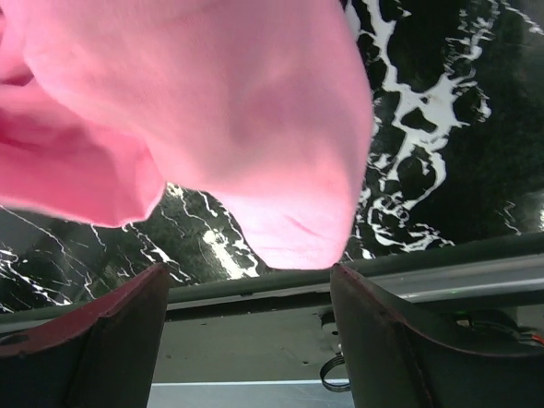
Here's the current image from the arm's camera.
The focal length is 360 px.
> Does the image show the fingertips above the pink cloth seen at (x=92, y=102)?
No.
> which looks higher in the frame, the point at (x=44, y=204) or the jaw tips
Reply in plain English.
In the frame, the point at (x=44, y=204) appears higher than the jaw tips.
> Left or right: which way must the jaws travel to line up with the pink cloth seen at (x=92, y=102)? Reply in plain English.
To line up with the pink cloth seen at (x=92, y=102), the gripper must shift left.
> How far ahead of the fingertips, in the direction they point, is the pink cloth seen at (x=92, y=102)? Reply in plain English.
Counting only the direction the gripper points, the pink cloth seen at (x=92, y=102) is ahead of the jaw tips by 25 mm.
